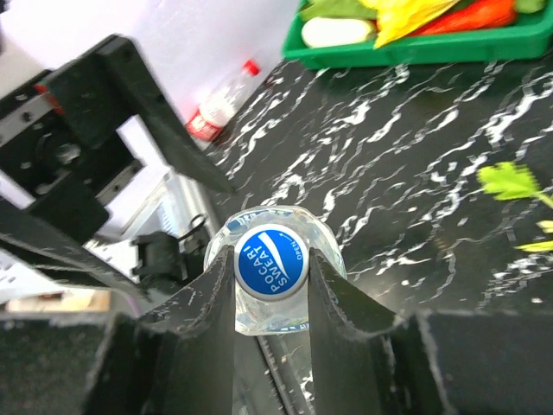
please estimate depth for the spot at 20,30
20.0 inches.
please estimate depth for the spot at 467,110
16.1 inches.
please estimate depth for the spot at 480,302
13.8 inches.
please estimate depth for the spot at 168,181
31.3 inches.
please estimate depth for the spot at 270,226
5.4 inches.
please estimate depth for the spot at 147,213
32.3 inches.
